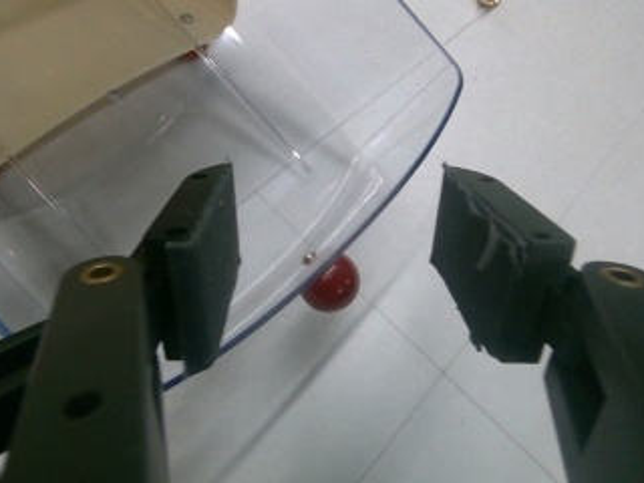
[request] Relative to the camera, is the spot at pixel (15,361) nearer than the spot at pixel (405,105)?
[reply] Yes.
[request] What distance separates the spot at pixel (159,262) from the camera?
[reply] 7.9 centimeters.
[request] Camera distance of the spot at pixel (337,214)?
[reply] 16.8 centimeters.
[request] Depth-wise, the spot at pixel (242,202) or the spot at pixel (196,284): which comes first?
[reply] The spot at pixel (196,284).
